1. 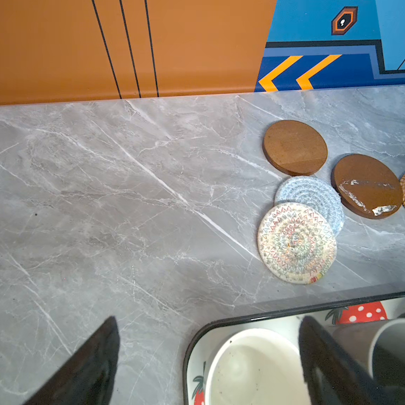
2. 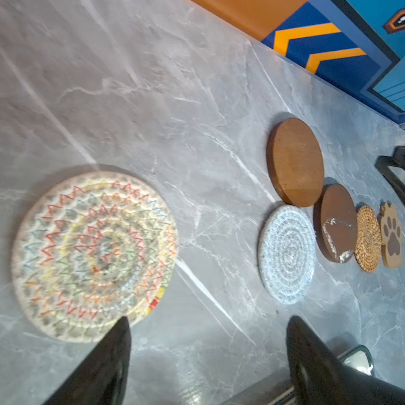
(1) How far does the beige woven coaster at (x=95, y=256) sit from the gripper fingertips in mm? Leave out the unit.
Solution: 101
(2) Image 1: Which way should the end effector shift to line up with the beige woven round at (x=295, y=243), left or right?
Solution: right
